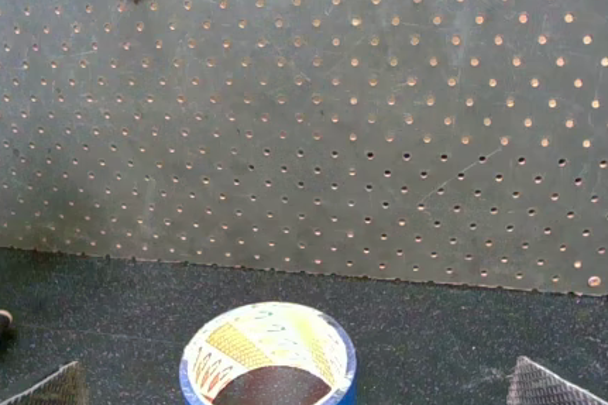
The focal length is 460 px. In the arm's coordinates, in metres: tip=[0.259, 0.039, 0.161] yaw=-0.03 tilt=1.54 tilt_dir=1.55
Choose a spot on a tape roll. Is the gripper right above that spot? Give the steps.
Tape roll: pixel (267, 374)
Where the gripper would land: below the picture
Gap right in the picture ~ -0.029 m
Gap up in the picture ~ 0.138 m
Picture right, in the arm's axes = (cos(yaw), sin(yaw)) = (cos(-0.03), sin(-0.03)) = (1.000, -0.030)
Picture up, in the arm's axes = (-sin(yaw), cos(yaw)) = (0.030, 1.000)
Move = gap right * picture right + gap up * picture up = -0.029 * (1.000, -0.030) + 0.138 * (0.030, 1.000) = (-0.025, 0.139) m
Goal = tip + move = (0.259, 0.039) + (-0.025, 0.139) = (0.234, 0.178) m
Length of the move = sqrt((-0.025)**2 + 0.139**2) = 0.141 m
Lined up (within 0.02 m)? 0.141 >= 0.02, so no
